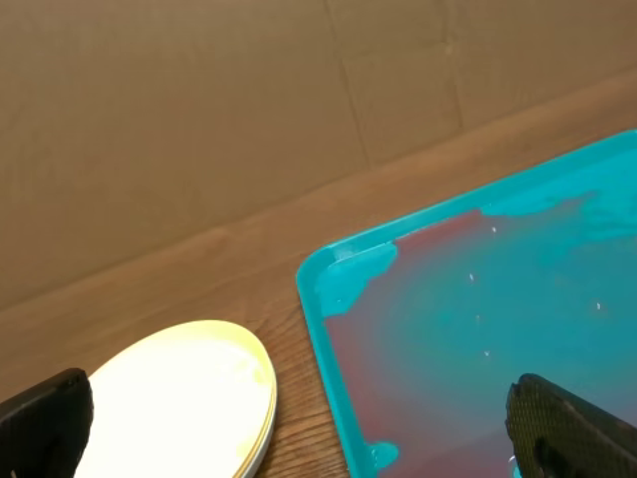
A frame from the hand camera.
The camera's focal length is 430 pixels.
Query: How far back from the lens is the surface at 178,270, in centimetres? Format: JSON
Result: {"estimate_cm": 53.6}
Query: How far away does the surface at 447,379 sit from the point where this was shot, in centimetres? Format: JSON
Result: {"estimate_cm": 28.3}
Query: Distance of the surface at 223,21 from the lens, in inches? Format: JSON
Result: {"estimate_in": 20.1}
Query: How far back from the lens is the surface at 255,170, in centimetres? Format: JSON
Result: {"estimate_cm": 59.8}
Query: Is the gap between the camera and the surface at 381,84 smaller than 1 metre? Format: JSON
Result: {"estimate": true}
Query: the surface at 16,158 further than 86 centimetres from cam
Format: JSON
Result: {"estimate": false}
